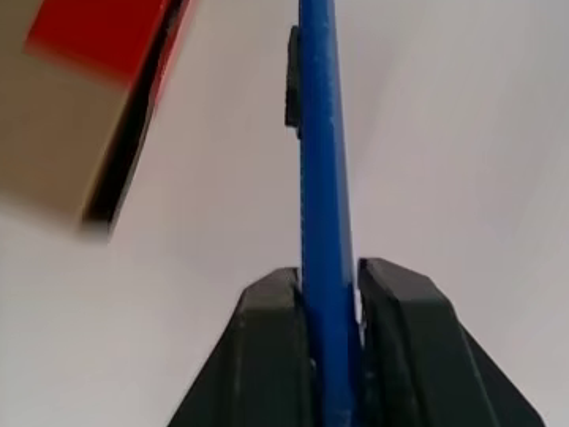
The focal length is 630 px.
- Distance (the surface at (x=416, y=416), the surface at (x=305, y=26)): 0.08 metres
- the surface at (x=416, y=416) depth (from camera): 0.06 metres
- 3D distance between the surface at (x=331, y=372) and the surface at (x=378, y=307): 0.01 metres
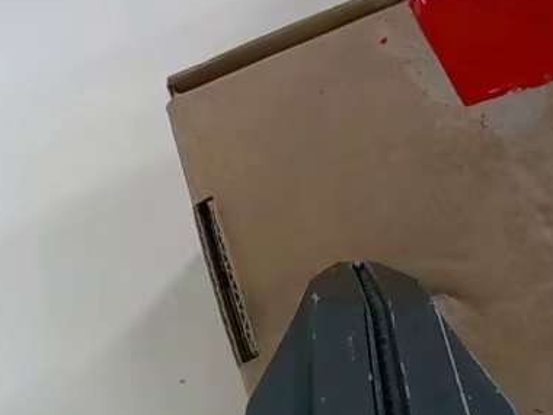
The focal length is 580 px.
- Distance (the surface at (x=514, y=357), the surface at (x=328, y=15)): 0.08 metres
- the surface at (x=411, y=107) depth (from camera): 0.12 metres
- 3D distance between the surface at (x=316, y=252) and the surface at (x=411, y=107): 0.04 metres
